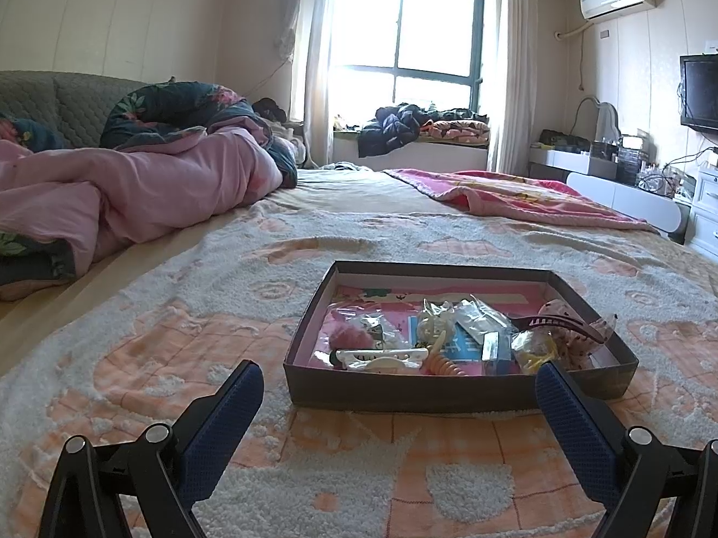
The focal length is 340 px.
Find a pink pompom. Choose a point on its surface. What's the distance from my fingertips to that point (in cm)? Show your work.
Where the fingertips would meet: pixel (396, 360), depth ≈ 13.1 cm
Pink pompom: pixel (344, 338), depth ≈ 27.6 cm
Ahead = object depth − fingertip depth = 27.6 − 13.1 = 14.5 cm
Right of the fingertips ≈ -4.4 cm
Down from the fingertips ≈ 1.9 cm
Total distance = √(ahead² + right² + down²) = √(14.5² + (-4.4)² + 1.9²) = 15.3 cm
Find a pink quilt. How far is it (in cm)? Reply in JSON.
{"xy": [480, 192], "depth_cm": 86.9}
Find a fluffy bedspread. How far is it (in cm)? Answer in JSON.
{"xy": [459, 519], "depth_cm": 15.0}
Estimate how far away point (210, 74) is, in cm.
212.6
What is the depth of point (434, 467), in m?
0.19
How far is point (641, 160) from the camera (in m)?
1.82
